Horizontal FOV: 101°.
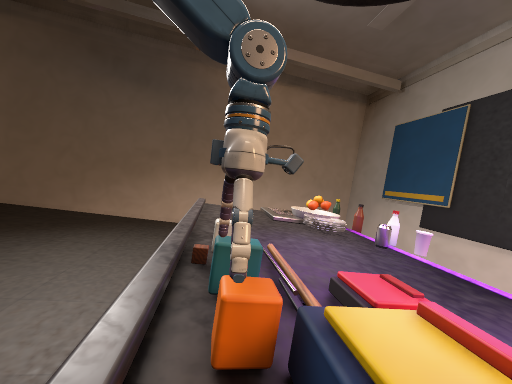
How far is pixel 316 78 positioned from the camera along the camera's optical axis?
178.82 inches

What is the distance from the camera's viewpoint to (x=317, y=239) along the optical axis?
1.060m

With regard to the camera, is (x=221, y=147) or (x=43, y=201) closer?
(x=221, y=147)

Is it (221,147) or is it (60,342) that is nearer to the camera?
(221,147)

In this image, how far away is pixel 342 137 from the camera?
488.7cm

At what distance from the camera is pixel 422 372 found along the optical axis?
0.170 m

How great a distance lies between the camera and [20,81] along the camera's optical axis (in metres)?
3.710

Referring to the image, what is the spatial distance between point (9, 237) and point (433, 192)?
5510 millimetres

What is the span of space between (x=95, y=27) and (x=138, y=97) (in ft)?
4.514

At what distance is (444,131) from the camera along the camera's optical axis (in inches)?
118.63

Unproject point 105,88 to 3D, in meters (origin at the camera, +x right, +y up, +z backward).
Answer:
(-2.827, 1.944, -3.952)

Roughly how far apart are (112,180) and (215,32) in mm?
4738

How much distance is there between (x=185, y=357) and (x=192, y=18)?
0.408m

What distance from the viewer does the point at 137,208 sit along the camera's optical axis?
4213 millimetres

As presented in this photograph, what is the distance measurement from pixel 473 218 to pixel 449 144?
104.4 centimetres

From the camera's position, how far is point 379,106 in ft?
14.744

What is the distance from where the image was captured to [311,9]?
2830 millimetres

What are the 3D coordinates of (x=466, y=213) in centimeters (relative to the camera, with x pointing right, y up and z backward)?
(265.2, -27.1, -265.0)

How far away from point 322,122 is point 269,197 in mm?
2086

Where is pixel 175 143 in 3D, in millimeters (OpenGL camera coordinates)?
(-1625, 979, -4247)

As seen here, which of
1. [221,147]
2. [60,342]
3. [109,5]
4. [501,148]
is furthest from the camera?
[109,5]

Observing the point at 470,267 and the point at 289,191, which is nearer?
the point at 470,267

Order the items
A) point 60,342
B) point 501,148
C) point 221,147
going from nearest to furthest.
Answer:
1. point 221,147
2. point 60,342
3. point 501,148
